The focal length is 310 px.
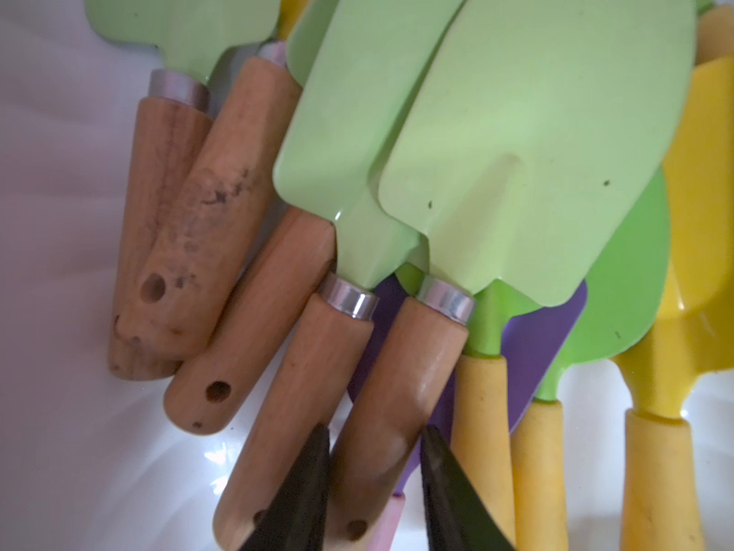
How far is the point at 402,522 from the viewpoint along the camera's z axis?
0.442 ft

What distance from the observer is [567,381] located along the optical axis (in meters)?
0.127

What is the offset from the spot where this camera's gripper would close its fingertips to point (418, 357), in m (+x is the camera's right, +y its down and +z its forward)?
(0.012, -0.028, -0.009)

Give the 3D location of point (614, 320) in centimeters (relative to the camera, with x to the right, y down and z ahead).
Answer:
(8.2, 1.4, 10.0)

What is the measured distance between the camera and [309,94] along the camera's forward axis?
0.079 m

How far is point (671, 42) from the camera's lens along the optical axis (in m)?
0.071

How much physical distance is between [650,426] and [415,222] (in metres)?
0.106

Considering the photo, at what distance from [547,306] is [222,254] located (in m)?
0.102

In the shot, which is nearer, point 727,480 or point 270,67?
point 270,67

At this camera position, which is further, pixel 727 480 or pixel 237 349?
pixel 727 480

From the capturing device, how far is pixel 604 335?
102 mm

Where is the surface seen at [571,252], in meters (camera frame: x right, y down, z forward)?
(0.058, -0.006, 0.086)

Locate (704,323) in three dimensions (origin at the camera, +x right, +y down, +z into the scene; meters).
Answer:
(0.108, 0.014, 0.095)

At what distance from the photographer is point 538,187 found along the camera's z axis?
3.24 inches

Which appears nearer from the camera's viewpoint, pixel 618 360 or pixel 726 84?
pixel 726 84

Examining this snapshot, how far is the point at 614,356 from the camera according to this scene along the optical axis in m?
0.113

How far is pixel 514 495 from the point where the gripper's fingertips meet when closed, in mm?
55

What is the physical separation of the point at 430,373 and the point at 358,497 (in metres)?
0.039

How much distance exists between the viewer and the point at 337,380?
0.093m

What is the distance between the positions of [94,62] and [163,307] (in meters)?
0.081

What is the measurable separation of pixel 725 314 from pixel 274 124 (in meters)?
0.145

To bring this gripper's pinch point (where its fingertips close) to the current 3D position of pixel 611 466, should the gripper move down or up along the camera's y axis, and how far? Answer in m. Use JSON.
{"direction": "down", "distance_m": 0.030}

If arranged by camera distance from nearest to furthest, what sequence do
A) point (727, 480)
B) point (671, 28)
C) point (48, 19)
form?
point (671, 28), point (48, 19), point (727, 480)

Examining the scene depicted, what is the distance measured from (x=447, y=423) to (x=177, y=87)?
13.4 centimetres

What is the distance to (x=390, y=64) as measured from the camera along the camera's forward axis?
0.077 metres

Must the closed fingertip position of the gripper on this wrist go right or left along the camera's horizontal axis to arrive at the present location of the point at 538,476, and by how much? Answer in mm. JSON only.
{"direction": "right", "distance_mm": 56}

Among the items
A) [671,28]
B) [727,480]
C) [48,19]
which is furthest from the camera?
[727,480]
